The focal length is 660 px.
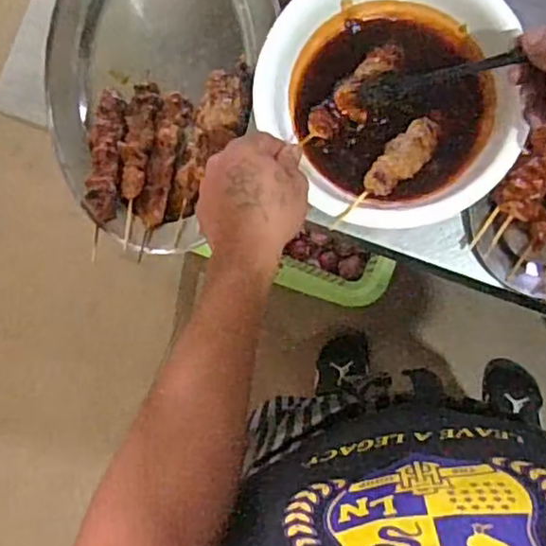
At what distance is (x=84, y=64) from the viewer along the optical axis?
2.404ft

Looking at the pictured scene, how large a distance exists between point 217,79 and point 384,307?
0.824 metres

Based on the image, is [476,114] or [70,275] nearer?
[476,114]

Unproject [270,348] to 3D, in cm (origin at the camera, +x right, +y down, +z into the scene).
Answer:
(-0.6, 15.6, 137.5)

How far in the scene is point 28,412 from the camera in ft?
5.009

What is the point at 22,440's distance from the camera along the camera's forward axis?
4.998 feet

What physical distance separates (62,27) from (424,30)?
1.293ft

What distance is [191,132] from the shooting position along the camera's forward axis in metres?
0.704

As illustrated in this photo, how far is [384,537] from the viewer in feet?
1.020

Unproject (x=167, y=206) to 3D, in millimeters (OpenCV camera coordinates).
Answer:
(-111, -70, 698)

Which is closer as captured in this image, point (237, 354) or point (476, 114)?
point (237, 354)

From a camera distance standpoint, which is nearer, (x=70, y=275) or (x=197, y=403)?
(x=197, y=403)

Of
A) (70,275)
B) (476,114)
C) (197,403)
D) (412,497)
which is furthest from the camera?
(70,275)

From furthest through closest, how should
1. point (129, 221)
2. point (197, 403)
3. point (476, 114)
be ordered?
point (129, 221) → point (476, 114) → point (197, 403)

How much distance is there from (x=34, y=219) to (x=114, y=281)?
257mm

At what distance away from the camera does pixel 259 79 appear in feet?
2.039

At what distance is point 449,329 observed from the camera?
4.521 ft

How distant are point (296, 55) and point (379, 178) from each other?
0.153 meters

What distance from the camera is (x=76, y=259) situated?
1502 mm

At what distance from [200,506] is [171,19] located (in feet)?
1.801

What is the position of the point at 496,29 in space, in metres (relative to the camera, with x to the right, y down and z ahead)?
(0.203, -0.221, 0.590)

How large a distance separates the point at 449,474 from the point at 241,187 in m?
0.261

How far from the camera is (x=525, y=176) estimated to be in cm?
61.8
